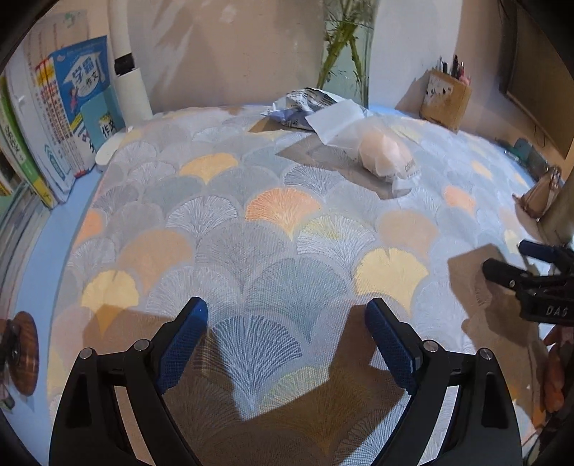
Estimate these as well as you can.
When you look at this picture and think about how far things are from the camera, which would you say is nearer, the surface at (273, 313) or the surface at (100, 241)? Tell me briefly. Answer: Looks like the surface at (273, 313).
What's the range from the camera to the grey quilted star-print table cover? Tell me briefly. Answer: I don't see the grey quilted star-print table cover anywhere in the frame.
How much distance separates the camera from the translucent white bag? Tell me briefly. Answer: The translucent white bag sits about 16.1 cm away.
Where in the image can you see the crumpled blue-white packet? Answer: (305, 106)
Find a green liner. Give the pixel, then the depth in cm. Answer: I don't see any green liner in this image.
